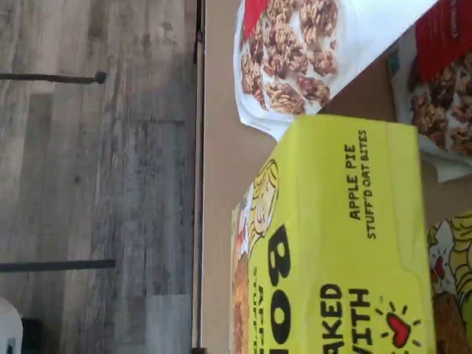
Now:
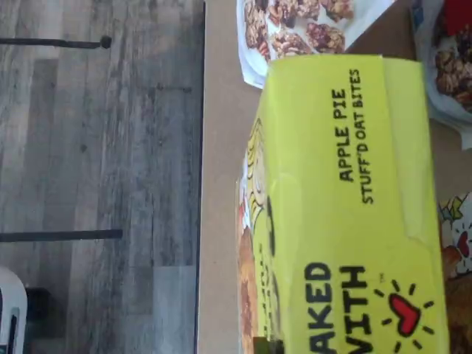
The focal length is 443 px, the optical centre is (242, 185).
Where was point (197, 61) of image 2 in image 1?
[189, 95]
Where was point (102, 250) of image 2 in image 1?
[95, 280]
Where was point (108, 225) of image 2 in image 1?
[101, 255]
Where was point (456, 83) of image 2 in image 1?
[429, 124]
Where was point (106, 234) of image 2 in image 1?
[99, 264]
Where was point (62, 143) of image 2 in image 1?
[56, 174]
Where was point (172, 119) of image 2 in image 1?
[164, 150]
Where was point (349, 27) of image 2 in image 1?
[334, 80]
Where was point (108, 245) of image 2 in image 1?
[101, 275]
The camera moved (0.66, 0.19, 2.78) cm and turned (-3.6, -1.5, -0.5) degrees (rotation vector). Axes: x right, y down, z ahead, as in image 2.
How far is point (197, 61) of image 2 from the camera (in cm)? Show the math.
Same point in image 1: (189, 95)
Lens distortion: small
With the camera's turn undone = (189, 95) rotated by (3.6, 1.5, 0.5) degrees = (201, 65)
Parallax in x = 201 - 197 = 4 px, too small to triangulate
Depth: about 109.1 cm
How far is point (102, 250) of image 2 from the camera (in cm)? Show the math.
Same point in image 1: (95, 280)
Lens distortion: small
With the camera's turn undone = (95, 280) rotated by (3.6, 1.5, 0.5) degrees = (109, 249)
Parallax in x = 109 - 102 = 7 px, too small to triangulate
Depth: about 95.8 cm
